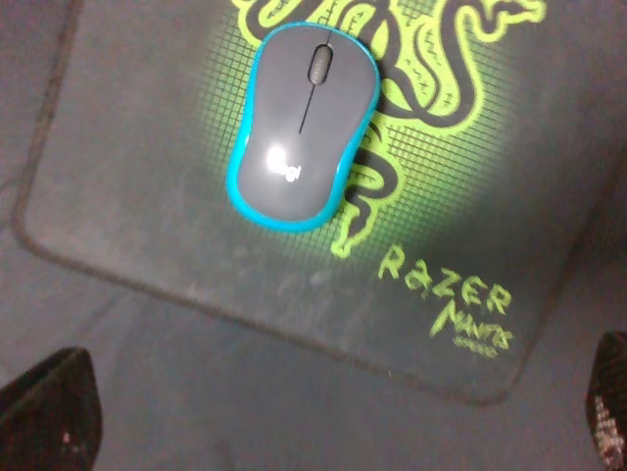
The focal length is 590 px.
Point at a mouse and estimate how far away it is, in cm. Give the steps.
Location: (314, 82)
Endpoints: (266, 228), (333, 27)
Size in the image = √((333 − 266)² + (228 − 27)²) = 212 px
Actual size ≈ 8.5 cm
Distance from the camera = focal length × actual size ÷ size in the image = 590 × 8.5 ÷ 212 = 23.7 cm
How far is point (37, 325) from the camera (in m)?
0.286
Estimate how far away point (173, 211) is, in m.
0.274
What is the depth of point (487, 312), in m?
0.295
